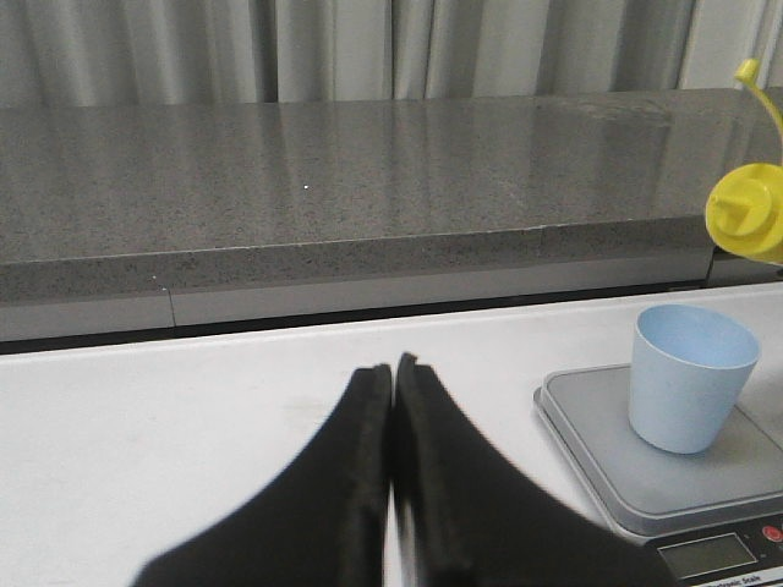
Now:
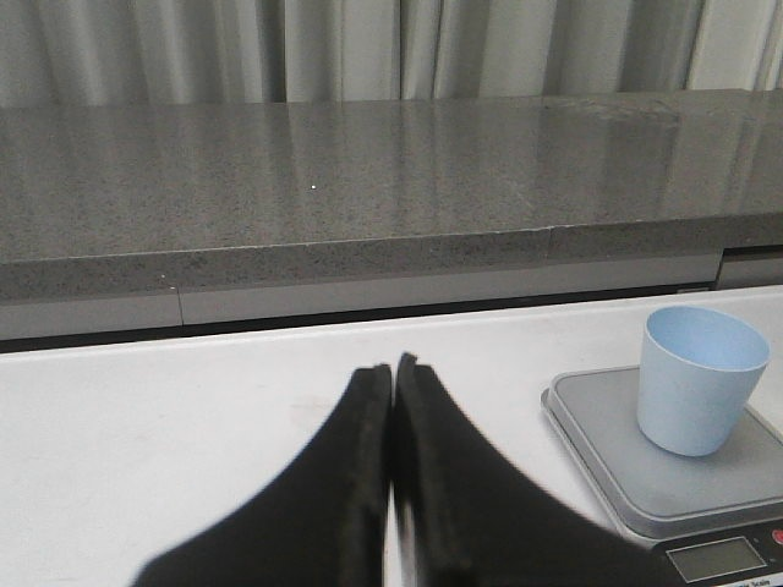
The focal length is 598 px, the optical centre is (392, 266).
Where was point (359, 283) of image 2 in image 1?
[351, 283]
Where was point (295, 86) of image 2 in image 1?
[287, 86]
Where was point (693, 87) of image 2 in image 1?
[684, 86]
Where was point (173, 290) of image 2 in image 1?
[164, 291]
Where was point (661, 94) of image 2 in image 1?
[652, 94]
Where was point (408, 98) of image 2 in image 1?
[400, 98]
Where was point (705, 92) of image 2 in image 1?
[695, 91]
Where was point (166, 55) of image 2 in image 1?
[158, 56]
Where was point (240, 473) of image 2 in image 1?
[232, 475]
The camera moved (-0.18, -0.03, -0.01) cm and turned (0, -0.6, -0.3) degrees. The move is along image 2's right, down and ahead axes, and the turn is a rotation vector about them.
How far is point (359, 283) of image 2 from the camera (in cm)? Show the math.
Match in image 1: (351, 283)
Lens distortion: small
With the camera's turn undone = (351, 283) rotated by (0, 0.6, 0.3) degrees = (357, 283)
Parallax in x = 357 - 359 = -2 px, too small to triangulate
Depth: about 60.8 cm
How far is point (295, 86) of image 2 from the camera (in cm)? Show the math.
Match in image 1: (287, 86)
Lens distortion: small
With the camera's turn undone = (287, 86) rotated by (0, 0.6, 0.3) degrees = (294, 86)
Parallax in x = 294 - 295 = -1 px, too small to triangulate
Depth: about 110.4 cm
